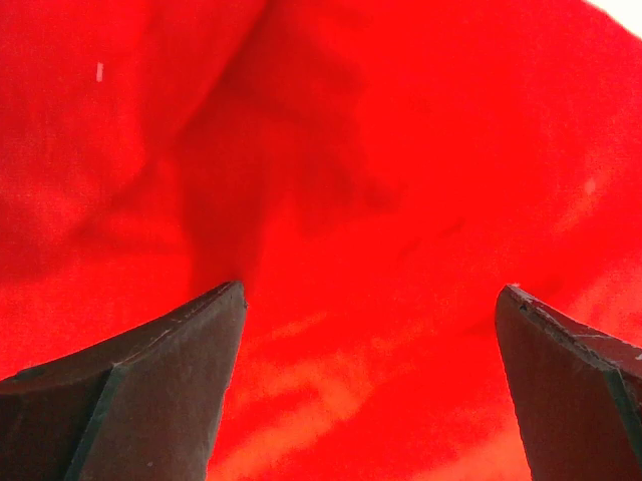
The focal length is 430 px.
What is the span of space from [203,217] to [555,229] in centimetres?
16.3

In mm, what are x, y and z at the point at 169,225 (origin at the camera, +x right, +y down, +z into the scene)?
(-54, -5, 161)

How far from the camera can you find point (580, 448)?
0.272ft

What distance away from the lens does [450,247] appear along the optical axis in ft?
0.625

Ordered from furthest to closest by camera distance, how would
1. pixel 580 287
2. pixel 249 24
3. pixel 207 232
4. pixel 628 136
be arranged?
pixel 580 287
pixel 628 136
pixel 207 232
pixel 249 24

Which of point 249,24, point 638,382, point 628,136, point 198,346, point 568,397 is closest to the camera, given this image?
point 638,382

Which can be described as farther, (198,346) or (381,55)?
(381,55)

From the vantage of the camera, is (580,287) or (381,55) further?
(580,287)

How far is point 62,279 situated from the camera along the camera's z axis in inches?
6.16

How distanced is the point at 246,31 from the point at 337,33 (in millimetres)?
29

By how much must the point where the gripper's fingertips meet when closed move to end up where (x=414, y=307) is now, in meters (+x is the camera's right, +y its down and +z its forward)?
(0.028, 0.012, 0.051)

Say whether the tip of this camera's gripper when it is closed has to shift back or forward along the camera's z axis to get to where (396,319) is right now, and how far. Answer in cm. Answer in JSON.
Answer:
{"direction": "forward", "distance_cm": 5.1}

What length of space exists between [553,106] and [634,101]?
1.87 inches

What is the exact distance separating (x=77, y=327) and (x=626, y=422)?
16.8cm

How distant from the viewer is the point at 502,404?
243 millimetres

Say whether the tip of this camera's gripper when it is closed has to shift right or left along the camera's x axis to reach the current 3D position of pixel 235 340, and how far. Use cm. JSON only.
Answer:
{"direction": "left", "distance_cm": 4.3}

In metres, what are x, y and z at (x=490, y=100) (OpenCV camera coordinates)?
(0.068, -0.056, 0.167)

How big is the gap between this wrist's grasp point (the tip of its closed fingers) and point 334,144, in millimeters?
57

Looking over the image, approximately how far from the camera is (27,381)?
0.241 feet

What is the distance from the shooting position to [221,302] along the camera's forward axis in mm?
132

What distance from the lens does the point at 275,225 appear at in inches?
6.60

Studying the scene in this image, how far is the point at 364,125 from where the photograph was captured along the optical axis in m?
0.159

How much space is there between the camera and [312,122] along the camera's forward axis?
155 mm

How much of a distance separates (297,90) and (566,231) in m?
0.149

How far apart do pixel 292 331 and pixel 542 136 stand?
0.451ft

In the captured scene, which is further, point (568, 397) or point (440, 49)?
point (440, 49)

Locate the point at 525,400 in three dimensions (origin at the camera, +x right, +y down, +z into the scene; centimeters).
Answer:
(5.7, 4.4, 11.4)
